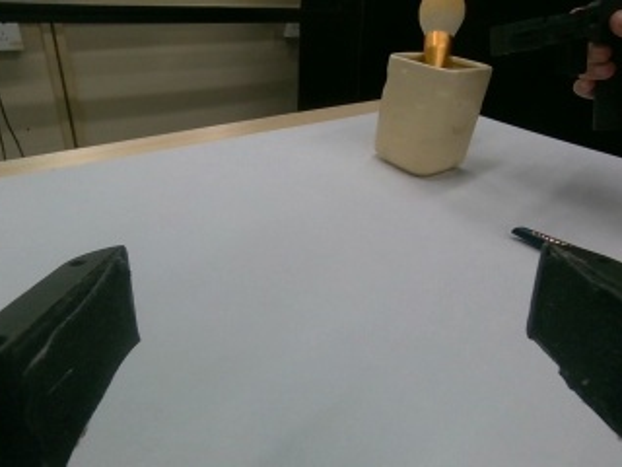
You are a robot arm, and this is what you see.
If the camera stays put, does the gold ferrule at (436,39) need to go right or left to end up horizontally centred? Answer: left
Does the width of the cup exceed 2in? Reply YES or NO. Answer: YES.
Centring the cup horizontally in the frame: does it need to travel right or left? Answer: left
